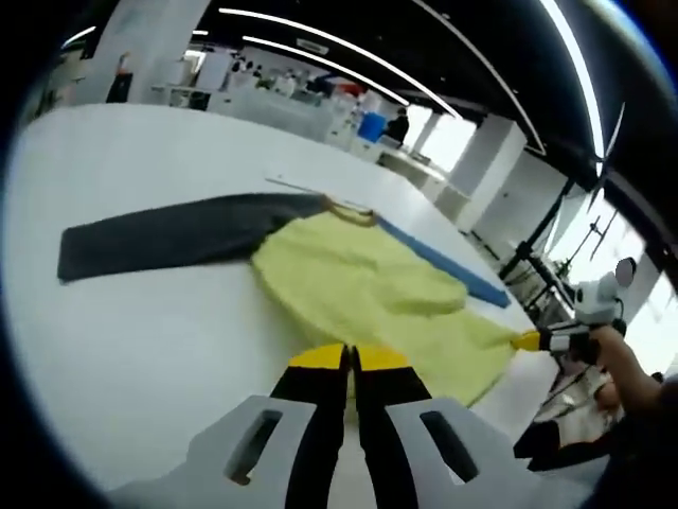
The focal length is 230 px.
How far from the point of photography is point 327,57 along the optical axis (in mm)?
4280

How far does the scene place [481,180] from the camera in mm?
3470

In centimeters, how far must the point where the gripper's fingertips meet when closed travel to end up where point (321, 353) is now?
2.7

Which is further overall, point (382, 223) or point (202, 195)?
point (382, 223)

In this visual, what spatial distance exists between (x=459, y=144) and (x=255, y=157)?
210.93 inches

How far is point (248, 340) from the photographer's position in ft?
0.56

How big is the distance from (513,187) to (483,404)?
5.15m

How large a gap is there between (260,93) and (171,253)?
1036mm

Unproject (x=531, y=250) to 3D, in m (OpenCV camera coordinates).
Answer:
(0.732, 0.002, 0.680)

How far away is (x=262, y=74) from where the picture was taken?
4.15m

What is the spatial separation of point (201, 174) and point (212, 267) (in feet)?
0.79

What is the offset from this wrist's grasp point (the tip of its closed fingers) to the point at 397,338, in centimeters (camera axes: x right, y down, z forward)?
(5.6, 4.5, 10.3)

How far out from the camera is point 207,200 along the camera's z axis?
28.4 centimetres

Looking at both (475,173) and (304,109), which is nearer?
(304,109)

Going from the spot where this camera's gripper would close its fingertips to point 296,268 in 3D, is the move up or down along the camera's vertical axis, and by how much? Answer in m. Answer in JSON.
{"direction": "up", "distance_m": 0.030}

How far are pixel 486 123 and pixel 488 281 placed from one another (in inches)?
179.85

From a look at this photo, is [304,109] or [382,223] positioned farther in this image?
[304,109]

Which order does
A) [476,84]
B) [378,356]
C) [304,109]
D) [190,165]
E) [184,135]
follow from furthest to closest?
[476,84], [304,109], [184,135], [190,165], [378,356]

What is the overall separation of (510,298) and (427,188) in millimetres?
2686

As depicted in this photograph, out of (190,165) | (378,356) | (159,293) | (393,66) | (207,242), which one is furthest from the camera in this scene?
(393,66)

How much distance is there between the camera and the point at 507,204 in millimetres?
3848

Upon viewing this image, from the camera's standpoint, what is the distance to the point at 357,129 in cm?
261.5

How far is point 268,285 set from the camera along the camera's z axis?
220 mm

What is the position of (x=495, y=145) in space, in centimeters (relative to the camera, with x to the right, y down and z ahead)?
(276.3, -196.2, 322.9)

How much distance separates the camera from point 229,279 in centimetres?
21.0

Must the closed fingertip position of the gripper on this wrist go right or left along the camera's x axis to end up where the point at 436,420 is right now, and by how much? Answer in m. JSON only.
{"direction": "right", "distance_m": 0.031}

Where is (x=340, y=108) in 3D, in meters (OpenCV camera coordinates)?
(-0.079, -1.476, 2.017)
